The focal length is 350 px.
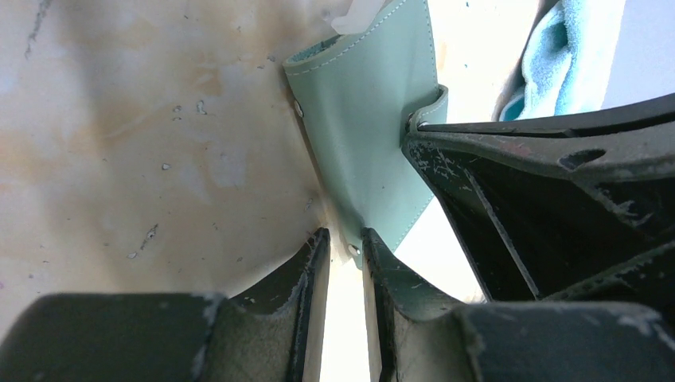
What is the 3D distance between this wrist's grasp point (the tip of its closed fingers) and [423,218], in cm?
9.4

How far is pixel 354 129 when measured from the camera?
0.132 metres

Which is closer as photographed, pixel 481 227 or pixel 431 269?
pixel 481 227

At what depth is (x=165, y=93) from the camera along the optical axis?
90mm

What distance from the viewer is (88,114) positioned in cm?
7.9

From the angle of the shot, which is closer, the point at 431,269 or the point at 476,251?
the point at 476,251

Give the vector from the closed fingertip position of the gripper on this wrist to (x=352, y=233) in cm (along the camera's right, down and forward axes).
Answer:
(0.4, 0.0, 0.4)

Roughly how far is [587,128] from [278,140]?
94mm

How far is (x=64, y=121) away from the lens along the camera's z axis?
76mm

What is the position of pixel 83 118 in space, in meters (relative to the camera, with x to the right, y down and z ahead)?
(-0.060, -0.017, 0.078)

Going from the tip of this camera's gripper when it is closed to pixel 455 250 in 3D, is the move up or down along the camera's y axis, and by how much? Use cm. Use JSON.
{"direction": "down", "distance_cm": 3.1}

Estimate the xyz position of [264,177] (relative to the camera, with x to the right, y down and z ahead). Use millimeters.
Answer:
(-28, -5, 121)

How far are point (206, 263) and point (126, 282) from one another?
0.024 metres

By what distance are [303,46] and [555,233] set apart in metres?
0.099

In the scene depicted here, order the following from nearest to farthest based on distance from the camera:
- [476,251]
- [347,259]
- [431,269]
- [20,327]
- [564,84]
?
[20,327]
[476,251]
[347,259]
[431,269]
[564,84]

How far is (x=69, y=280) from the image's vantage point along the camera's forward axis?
0.085 metres

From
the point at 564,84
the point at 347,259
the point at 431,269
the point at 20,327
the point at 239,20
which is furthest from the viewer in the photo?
the point at 564,84

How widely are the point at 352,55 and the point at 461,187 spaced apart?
0.204ft

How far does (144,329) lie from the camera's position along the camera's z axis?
0.033m

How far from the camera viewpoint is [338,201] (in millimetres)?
144

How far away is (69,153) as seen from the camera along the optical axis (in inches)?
3.07

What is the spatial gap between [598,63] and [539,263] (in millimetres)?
322

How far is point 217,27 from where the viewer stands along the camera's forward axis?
95 millimetres

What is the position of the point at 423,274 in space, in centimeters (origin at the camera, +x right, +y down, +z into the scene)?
(5.9, 6.2, 25.4)

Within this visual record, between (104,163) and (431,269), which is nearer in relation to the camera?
(104,163)

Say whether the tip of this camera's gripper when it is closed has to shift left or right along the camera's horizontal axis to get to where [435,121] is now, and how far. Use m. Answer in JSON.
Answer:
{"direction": "right", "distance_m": 0.043}

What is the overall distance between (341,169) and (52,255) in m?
0.090
